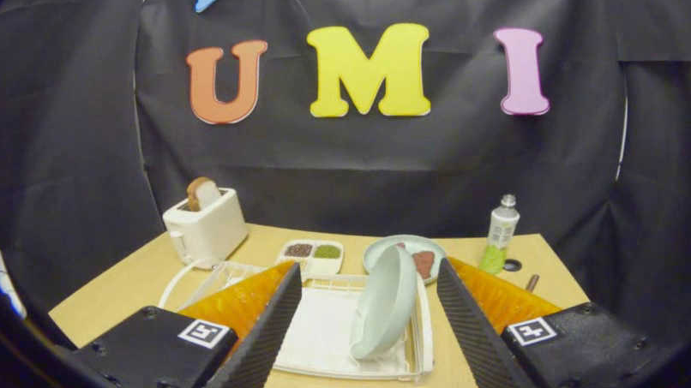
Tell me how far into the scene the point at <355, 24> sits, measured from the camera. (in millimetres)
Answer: It's roughly 620 mm from the lens.
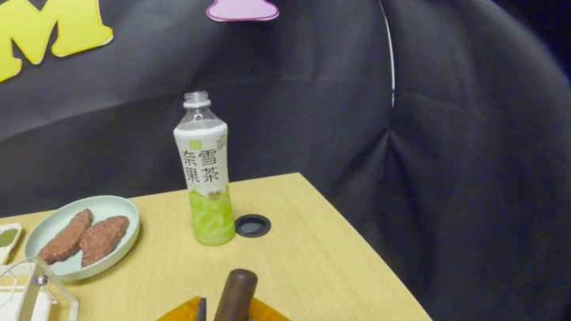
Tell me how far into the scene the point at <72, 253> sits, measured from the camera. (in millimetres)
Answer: It's roughly 233 mm from the lens.
